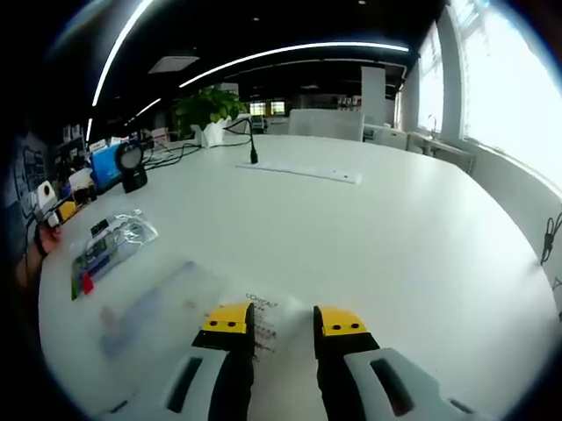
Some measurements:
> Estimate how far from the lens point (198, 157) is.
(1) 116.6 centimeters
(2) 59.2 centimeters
2
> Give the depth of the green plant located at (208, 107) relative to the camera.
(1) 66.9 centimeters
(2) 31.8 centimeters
1
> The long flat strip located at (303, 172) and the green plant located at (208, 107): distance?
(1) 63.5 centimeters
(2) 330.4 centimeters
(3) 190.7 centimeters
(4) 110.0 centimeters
1
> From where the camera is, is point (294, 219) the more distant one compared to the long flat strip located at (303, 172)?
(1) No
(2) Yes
1
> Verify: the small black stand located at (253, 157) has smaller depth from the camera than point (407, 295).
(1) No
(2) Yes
1
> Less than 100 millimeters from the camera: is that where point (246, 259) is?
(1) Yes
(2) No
2
